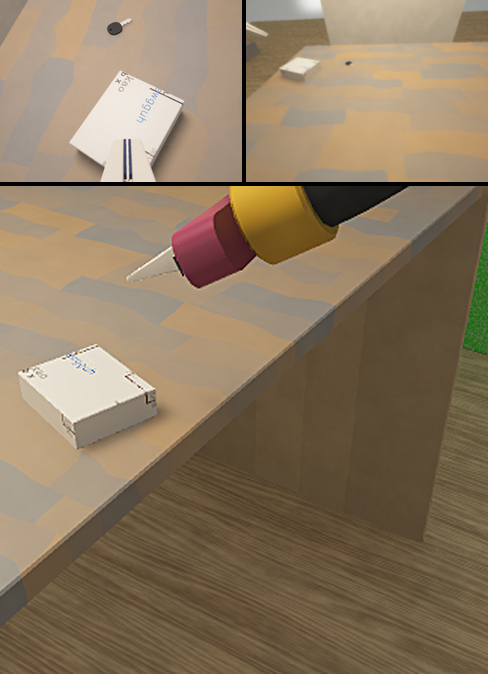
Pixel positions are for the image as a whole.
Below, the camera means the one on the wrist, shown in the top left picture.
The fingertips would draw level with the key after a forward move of 243 mm.
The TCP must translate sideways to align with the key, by 11 mm left.
